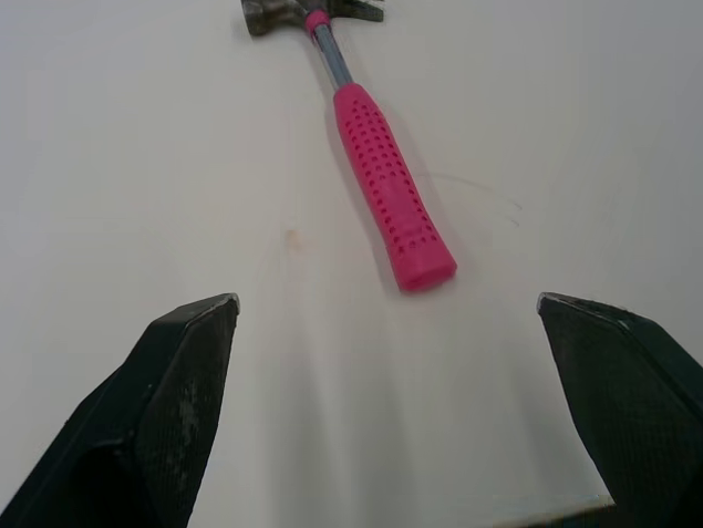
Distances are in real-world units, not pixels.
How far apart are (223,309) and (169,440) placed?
0.032m

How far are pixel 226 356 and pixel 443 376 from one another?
93mm

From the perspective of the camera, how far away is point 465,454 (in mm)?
149

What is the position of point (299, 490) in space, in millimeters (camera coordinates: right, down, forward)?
(-18, 78, 149)

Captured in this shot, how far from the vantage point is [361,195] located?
200 mm

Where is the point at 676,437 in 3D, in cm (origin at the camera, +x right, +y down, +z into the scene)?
(4.5, 2.4, 6.0)

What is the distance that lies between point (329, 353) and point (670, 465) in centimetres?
12.0

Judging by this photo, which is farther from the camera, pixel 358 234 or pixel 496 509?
pixel 358 234

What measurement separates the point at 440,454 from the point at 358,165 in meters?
0.122

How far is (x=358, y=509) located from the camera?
0.146m

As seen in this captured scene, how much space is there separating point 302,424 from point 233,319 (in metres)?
0.074

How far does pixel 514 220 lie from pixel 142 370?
0.528 ft

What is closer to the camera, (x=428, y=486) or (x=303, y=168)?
(x=428, y=486)

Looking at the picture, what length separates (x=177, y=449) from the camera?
0.066 meters

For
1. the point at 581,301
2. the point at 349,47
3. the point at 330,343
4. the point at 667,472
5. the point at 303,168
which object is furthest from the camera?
the point at 349,47

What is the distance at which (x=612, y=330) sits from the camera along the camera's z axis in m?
0.074

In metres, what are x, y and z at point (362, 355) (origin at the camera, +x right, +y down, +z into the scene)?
(0.004, 0.035, 0.167)

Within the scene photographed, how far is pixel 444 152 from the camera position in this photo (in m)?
0.199

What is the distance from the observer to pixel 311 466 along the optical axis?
152mm

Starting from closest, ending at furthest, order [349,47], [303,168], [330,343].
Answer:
1. [330,343]
2. [303,168]
3. [349,47]

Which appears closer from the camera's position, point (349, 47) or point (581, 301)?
point (581, 301)

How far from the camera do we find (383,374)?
0.534ft

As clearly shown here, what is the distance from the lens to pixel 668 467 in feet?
0.201
